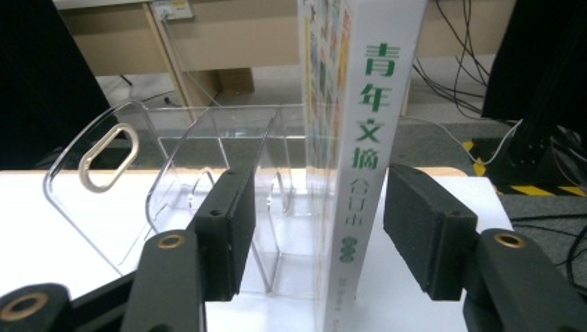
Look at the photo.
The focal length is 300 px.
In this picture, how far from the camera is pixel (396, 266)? 295 millimeters
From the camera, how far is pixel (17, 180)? 473 millimeters
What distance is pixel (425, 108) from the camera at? 1638 millimeters
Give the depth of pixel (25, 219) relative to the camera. 405 millimeters
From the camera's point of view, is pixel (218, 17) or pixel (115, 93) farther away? pixel (115, 93)
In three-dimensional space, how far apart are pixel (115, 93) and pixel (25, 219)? 2064 millimeters
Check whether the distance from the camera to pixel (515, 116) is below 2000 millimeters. yes
